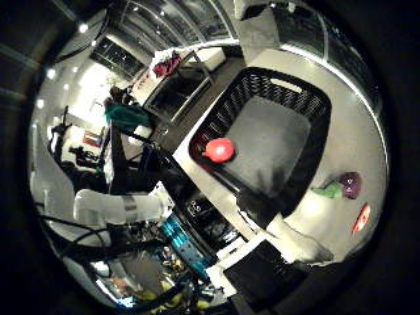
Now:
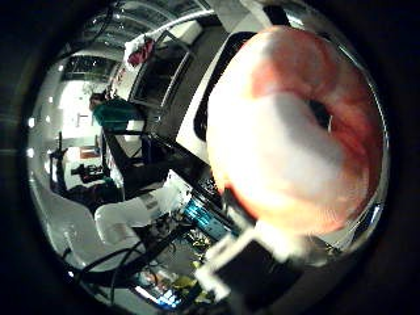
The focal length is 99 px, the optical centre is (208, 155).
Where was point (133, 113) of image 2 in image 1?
[144, 119]
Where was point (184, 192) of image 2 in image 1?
[166, 206]
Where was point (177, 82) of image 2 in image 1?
[192, 102]
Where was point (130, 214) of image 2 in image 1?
[108, 207]
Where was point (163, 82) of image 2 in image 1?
[179, 99]
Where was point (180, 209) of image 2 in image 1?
[158, 222]
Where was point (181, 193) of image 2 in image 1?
[163, 207]
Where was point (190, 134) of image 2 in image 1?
[185, 154]
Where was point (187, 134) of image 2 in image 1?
[182, 153]
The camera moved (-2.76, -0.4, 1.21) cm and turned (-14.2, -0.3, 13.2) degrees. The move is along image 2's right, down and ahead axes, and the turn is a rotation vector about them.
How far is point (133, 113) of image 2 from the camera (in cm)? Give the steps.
Match in image 1: (144, 119)
Lens distortion: too large to triangulate
Depth ≈ 138.9 cm
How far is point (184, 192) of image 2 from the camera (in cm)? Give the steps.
Match in image 1: (166, 206)
Lens distortion: too large to triangulate
Depth ≈ 37.4 cm
